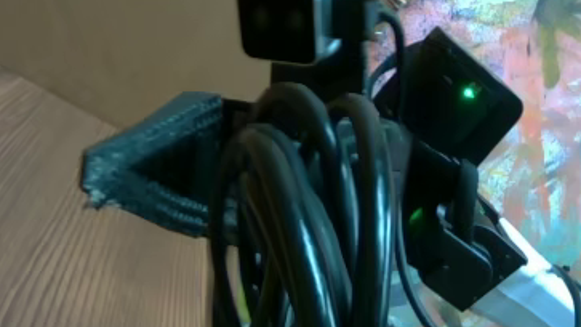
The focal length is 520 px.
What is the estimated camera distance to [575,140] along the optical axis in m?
0.985

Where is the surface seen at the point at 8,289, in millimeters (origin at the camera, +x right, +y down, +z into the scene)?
(-274, 123, 546)

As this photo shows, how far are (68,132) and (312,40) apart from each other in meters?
0.666

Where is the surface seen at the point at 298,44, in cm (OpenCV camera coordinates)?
(0.4, -5.2, 22.8)

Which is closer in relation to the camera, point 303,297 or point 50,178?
point 303,297

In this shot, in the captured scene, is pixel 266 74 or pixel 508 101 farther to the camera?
pixel 266 74

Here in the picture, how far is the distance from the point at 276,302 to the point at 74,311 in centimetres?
54.6

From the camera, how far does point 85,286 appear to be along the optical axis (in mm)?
604

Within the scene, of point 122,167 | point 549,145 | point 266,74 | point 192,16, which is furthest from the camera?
point 549,145

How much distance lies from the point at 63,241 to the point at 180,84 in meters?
0.324

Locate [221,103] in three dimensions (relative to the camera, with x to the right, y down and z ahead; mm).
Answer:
(-30, -27, 241)

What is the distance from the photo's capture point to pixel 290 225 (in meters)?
0.081

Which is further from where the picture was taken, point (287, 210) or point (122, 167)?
point (122, 167)

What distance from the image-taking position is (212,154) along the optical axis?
236mm

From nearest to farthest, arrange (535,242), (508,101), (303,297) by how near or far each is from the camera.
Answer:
(303,297), (508,101), (535,242)

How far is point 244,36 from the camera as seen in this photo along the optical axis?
0.241 meters

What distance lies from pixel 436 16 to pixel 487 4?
0.090 meters

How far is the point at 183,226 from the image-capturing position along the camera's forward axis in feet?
0.748

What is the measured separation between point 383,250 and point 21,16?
0.845 meters

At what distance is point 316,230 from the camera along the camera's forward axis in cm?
8.1

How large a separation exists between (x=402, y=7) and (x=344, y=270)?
80.8 cm

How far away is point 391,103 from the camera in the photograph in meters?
0.288

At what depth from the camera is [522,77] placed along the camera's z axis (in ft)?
2.991
